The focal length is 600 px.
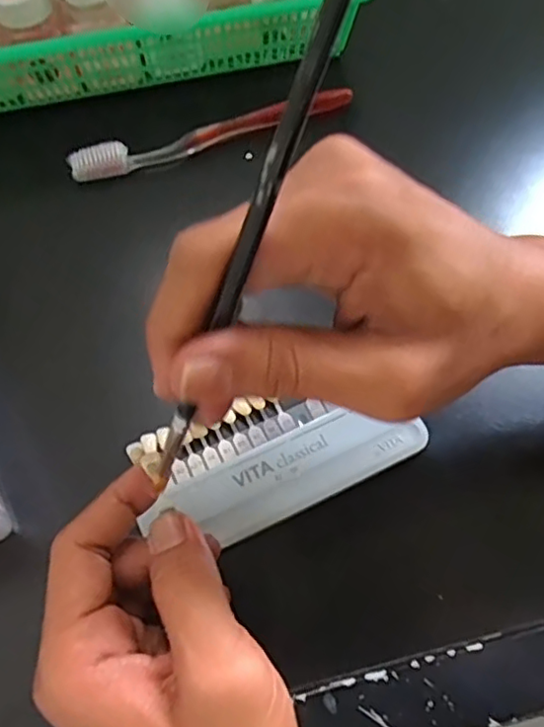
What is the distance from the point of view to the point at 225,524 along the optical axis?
293 mm

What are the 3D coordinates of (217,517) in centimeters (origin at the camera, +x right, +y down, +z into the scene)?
(-2.6, 7.5, 29.4)

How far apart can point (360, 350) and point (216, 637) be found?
10.4 centimetres

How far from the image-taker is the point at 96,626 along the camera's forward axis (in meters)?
0.211

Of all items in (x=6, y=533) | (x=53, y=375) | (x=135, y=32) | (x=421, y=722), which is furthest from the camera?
(x=53, y=375)

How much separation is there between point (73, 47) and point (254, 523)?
309mm

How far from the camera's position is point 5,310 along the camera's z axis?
486mm

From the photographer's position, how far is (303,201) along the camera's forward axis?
16.4 centimetres

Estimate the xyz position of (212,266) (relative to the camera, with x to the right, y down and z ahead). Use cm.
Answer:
(-1.6, -2.6, 16.3)

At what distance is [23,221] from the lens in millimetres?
475

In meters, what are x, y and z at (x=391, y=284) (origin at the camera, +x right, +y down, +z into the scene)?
(0.034, -0.022, 0.173)

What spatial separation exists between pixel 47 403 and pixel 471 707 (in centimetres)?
38.3

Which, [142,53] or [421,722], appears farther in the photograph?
[142,53]

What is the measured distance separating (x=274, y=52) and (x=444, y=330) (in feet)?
1.047

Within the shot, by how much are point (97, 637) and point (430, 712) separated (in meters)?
0.148

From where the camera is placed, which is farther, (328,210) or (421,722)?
(421,722)

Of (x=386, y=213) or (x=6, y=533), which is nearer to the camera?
(x=386, y=213)

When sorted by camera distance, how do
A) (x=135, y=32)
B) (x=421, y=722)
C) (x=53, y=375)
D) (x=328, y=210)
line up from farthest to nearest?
(x=53, y=375) > (x=135, y=32) > (x=421, y=722) > (x=328, y=210)

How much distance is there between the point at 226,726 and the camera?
18.5 centimetres

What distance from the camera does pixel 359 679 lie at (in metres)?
0.264

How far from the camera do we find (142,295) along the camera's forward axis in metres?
0.522

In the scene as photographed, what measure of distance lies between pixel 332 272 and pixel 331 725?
200 millimetres

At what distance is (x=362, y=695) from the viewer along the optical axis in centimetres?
26.1
